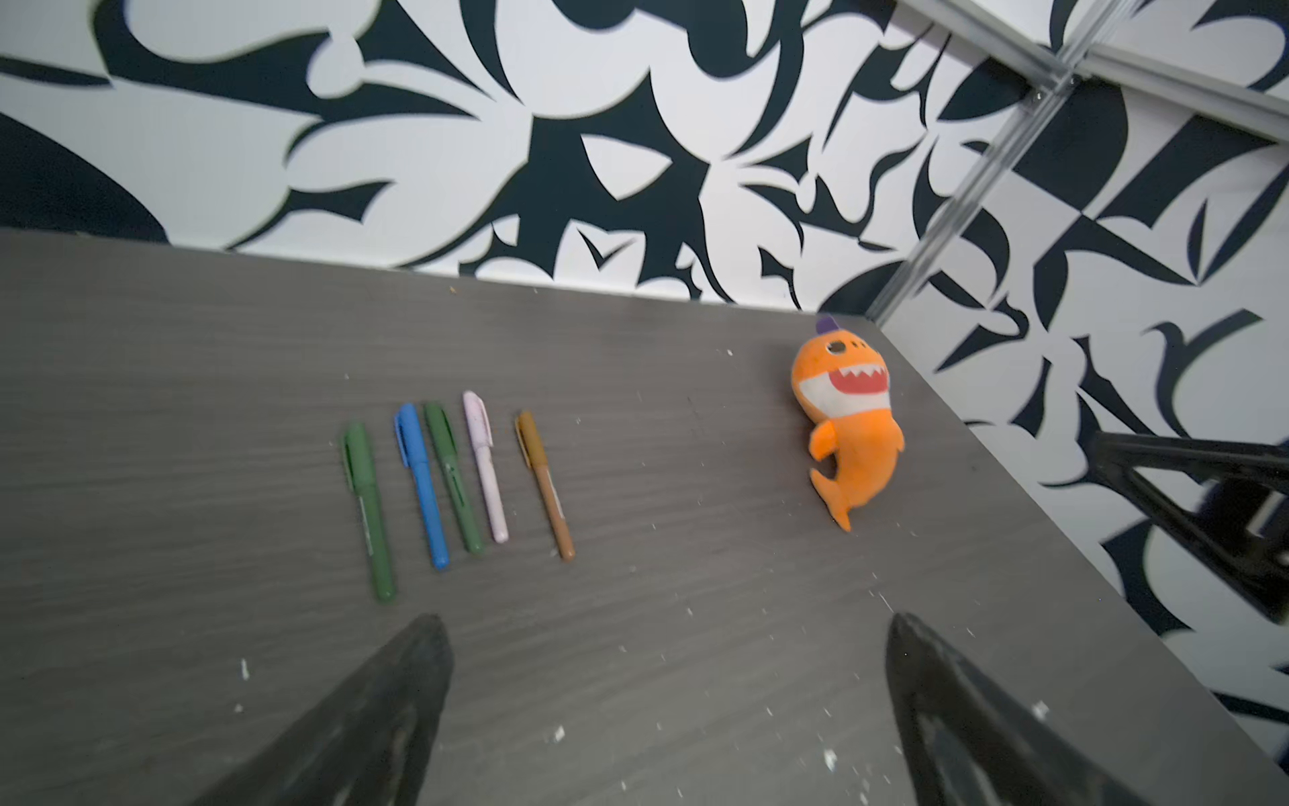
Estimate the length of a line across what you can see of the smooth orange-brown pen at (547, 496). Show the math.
Physical span: about 13.5 cm
Endpoints: (520, 413), (569, 560)
Span in pixels = sqrt((569 - 520)^2 + (560 - 413)^2) = 155 px
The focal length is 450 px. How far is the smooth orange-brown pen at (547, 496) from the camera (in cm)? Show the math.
Distance from the camera = focal length * physical span / span in pixels = 450 * 13.5 / 155 = 39.2 cm
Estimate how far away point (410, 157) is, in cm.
47.7
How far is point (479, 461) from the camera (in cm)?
37.5
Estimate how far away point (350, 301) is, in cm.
45.5
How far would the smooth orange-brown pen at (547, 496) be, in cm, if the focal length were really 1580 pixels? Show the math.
Distance from the camera = focal length * physical span / span in pixels = 1580 * 13.5 / 155 = 137.6 cm
